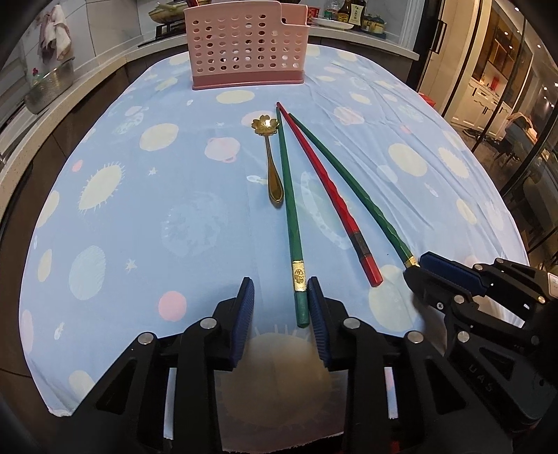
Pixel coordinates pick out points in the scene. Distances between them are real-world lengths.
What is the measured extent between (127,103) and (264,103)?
0.26m

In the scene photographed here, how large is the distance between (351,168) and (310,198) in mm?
58

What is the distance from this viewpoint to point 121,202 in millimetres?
152

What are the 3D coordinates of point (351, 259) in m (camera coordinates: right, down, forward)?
(0.048, 0.022, 0.137)

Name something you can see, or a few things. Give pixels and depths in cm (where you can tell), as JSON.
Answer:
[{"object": "spoon", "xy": [270, 157], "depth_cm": 18.5}, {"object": "pink perforated holder", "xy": [246, 45], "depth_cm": 22.6}, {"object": "table", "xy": [139, 244], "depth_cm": 13.3}, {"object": "red chopstick", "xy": [324, 182], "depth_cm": 17.1}, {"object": "metal colander", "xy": [48, 87]}]

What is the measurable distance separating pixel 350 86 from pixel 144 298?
41.0 centimetres

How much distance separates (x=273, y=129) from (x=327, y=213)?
110mm

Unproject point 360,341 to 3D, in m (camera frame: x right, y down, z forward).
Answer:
(0.030, 0.041, 0.066)

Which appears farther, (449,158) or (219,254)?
(449,158)

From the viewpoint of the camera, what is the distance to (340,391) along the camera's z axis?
0.299ft

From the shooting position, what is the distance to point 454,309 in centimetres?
8.2

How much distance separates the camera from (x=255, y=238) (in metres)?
0.14

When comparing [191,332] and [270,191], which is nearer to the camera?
[191,332]

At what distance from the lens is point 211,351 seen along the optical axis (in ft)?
0.21

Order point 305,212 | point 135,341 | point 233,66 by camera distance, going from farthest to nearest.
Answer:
point 233,66, point 305,212, point 135,341

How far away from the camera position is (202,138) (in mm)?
198

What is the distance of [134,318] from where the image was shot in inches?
4.13

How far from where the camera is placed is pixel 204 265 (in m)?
0.13
